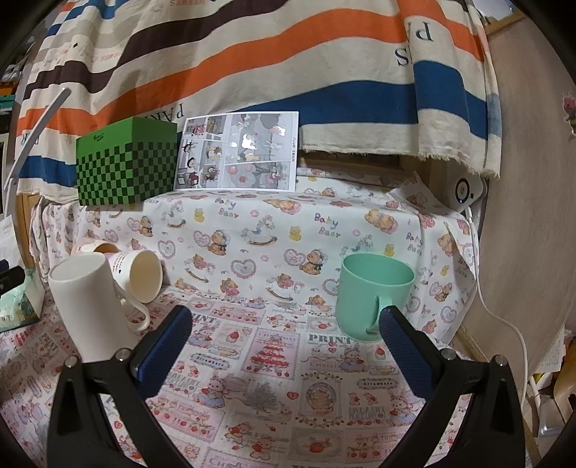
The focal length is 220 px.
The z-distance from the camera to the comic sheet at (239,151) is 14.2 in.
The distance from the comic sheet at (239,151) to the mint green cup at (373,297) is 12.4 in.
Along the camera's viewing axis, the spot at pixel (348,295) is 9.1 in out.
